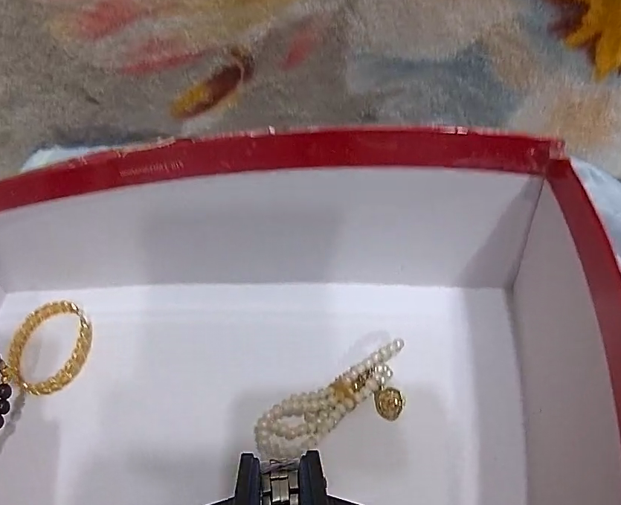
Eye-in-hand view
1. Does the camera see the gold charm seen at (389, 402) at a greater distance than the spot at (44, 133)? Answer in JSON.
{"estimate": false}
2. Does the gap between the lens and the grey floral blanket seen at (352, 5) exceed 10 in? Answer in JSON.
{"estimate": false}
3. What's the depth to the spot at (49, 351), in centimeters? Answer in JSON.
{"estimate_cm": 22.6}
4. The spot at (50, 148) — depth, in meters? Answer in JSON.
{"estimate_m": 0.255}
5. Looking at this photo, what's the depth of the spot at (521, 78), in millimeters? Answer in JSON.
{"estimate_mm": 193}
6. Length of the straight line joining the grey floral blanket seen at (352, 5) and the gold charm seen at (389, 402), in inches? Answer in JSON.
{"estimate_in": 6.7}
